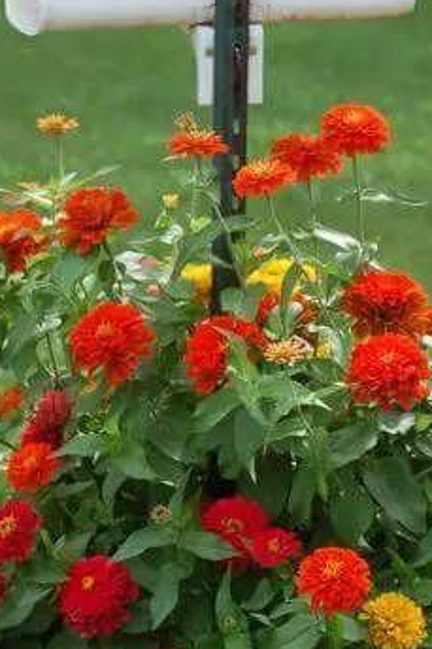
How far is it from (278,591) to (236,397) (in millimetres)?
347

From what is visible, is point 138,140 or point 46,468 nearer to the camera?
point 46,468

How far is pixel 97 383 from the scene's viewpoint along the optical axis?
5387 millimetres

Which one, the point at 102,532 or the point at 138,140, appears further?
the point at 138,140

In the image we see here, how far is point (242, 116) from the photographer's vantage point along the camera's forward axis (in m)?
5.58

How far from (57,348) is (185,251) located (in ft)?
1.48

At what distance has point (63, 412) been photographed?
5.46 meters

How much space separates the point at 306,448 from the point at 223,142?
1.90 feet

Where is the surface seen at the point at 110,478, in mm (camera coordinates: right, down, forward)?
(-163, 238, 5279)

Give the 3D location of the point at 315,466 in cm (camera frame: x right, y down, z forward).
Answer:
(15, 21, 514)

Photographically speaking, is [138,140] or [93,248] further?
[138,140]

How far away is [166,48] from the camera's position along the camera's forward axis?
13826 mm

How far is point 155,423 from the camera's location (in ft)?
17.5

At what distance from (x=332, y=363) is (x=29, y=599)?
1.96 feet

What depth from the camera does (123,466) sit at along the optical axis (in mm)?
5237

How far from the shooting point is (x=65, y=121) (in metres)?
5.59

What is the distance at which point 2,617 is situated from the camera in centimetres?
533

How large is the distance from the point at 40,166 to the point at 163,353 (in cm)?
618

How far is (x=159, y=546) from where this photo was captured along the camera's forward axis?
531cm

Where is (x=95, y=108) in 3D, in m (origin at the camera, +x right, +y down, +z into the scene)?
(-0.44, -0.79, 12.58)

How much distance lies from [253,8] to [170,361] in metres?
0.60
